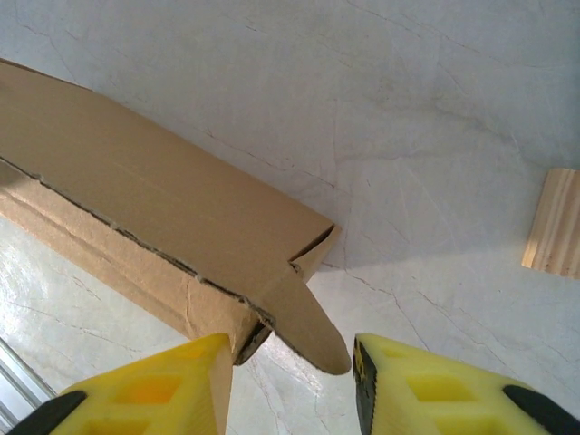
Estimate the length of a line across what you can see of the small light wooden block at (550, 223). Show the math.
True span ≈ 6.1 cm
Opposite edges: (550, 169), (550, 273)
Apparent span = 273 − 169 = 104 px
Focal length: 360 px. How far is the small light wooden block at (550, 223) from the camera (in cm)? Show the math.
Depth = focal length × true span / apparent span = 360 × 6.1 / 104 = 21.1 cm
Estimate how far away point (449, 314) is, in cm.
22.8
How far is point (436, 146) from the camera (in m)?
0.226
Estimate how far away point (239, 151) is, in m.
0.255
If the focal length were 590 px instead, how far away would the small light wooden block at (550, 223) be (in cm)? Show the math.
Depth = focal length × true span / apparent span = 590 × 6.1 / 104 = 34.6 cm
